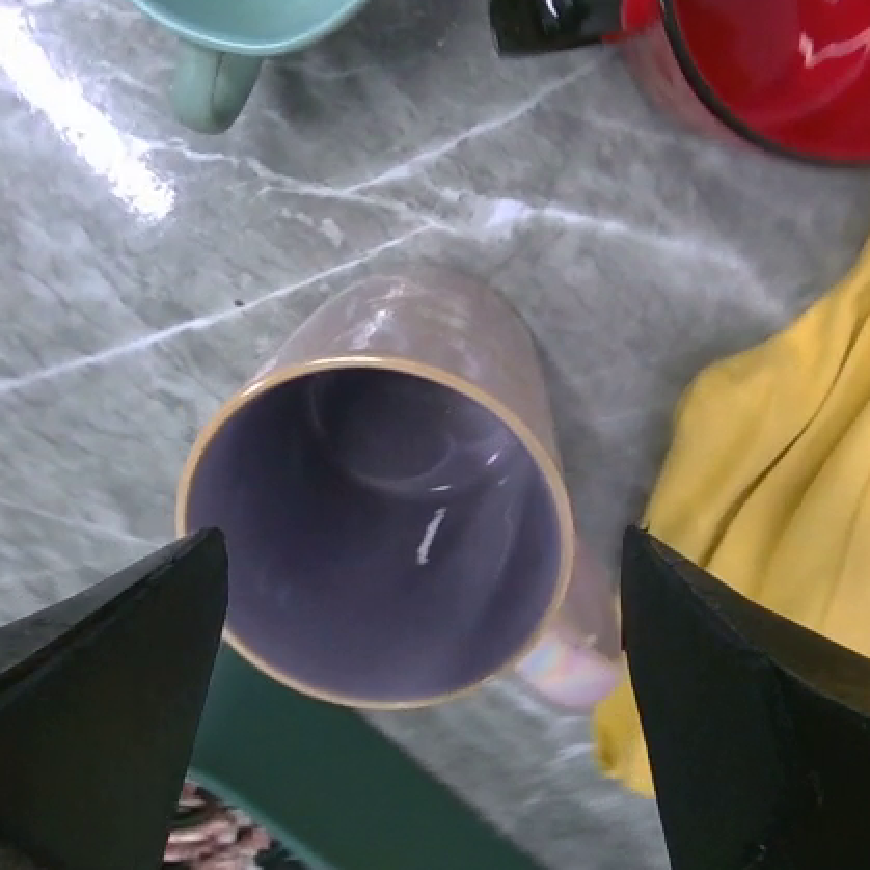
**Question:** From the camera's perspective, should a hand pushing the red mug near <831, 57> sideways away from the gripper start on its right or left side?
**Answer:** Left.

**Question:** Is the claim 'the red mug near <831, 57> is not on the left side of the photo' correct?
**Answer:** Yes.

